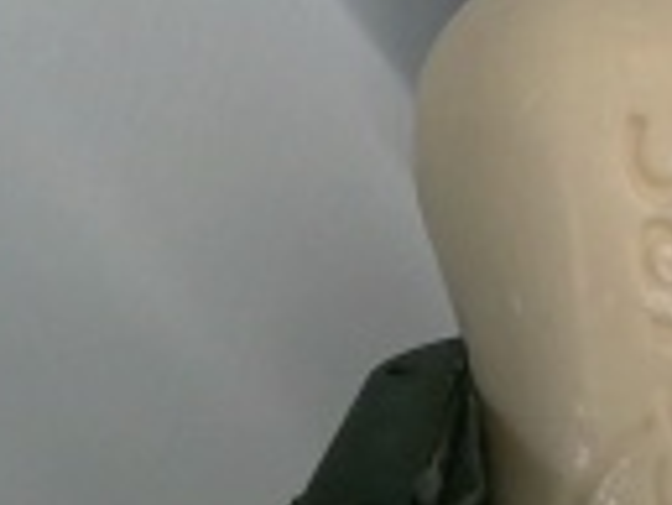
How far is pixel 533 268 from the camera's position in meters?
0.073

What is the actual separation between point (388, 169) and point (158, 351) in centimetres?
5.1

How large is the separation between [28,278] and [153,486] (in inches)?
1.67

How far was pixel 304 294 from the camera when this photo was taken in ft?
0.683

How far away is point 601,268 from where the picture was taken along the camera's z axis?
0.071m

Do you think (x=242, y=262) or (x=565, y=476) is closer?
(x=565, y=476)

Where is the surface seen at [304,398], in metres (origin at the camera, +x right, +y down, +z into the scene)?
(-0.005, 0.026, 0.204)

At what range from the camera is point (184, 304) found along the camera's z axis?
21.0 cm

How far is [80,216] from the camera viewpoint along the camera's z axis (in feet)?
0.710

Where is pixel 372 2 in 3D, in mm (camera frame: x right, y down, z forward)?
(8, -46, 219)

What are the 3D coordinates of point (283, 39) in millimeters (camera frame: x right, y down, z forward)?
(-8, -39, 219)

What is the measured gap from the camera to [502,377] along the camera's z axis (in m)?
0.077

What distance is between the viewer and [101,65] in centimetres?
22.2

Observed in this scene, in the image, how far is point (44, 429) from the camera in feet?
0.684

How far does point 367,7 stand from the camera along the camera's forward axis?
21.9cm

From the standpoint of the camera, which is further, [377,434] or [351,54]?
[351,54]

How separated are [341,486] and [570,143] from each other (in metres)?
0.027

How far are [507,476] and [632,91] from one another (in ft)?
0.090

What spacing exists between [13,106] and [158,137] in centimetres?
2.6
